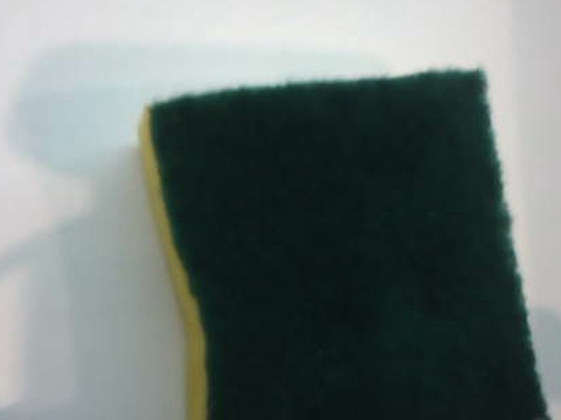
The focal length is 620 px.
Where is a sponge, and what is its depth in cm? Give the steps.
Position in the image: (331, 215)
Endpoints: (188, 335), (520, 286)
Size in the image = √((520 - 188)² + (335 - 286)²) = 336 px
Actual size ≈ 6.8 cm
Depth = focal length × actual size / size in the image = 620 × 6.8 / 336 = 12.5 cm
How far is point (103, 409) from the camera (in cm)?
12.3
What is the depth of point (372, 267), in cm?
11.7
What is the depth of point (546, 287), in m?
0.166
